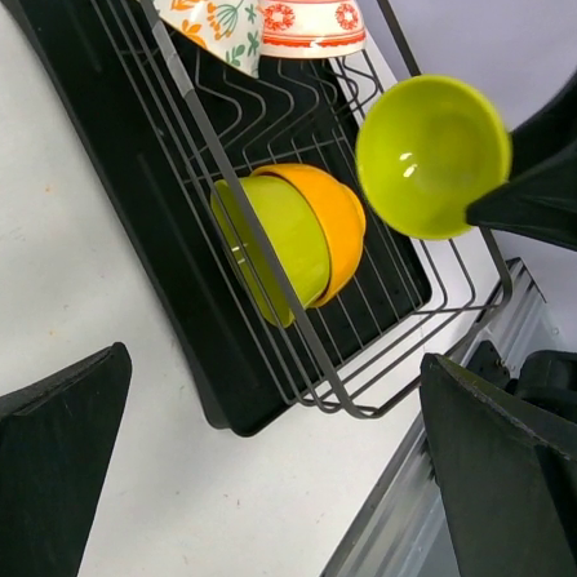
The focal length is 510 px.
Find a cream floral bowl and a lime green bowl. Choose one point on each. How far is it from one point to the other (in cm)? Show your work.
Cream floral bowl: pixel (222, 20), depth ≈ 33.2 cm
Lime green bowl: pixel (434, 150), depth ≈ 34.5 cm
Offset across the image ≈ 16.6 cm
Depth offset = 34.5 - 33.2 = 1.3 cm
Straight-line distance = √(offset across the image² + depth offset²) = √(16.6² + 1.3²) = 16.7 cm
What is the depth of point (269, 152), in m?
0.45
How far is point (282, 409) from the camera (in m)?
0.41
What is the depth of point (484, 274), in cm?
72.8
